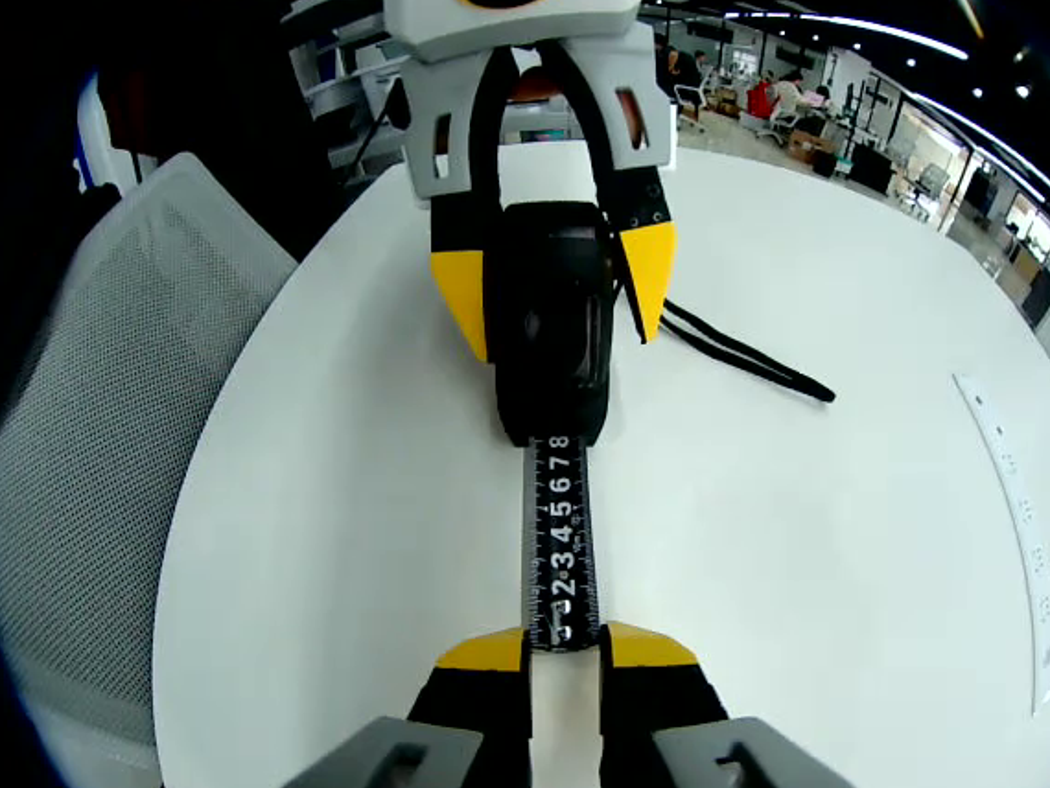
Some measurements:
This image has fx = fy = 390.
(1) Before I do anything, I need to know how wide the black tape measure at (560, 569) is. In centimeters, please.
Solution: 2.1 cm.
